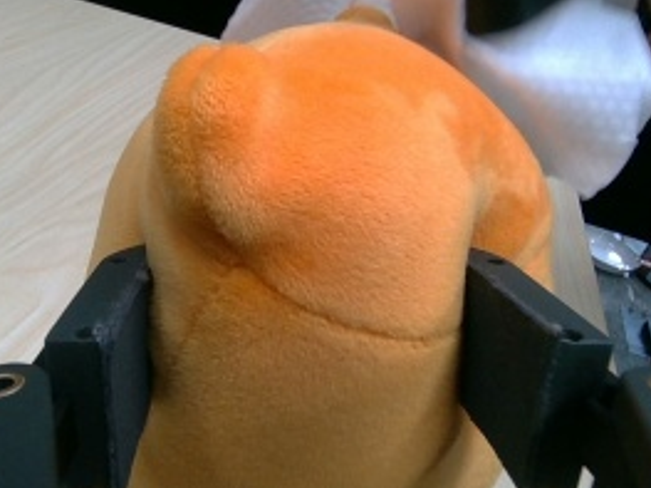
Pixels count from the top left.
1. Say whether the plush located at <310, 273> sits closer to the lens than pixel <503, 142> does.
Yes.
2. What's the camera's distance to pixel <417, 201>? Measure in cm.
Around 7.4 centimeters.
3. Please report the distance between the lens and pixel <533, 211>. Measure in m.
Around 0.101 meters.
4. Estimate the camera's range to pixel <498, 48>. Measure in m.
Around 0.143 meters.
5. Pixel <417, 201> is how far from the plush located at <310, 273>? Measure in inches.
Around 0.7 inches.
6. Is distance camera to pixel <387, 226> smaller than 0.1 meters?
Yes.
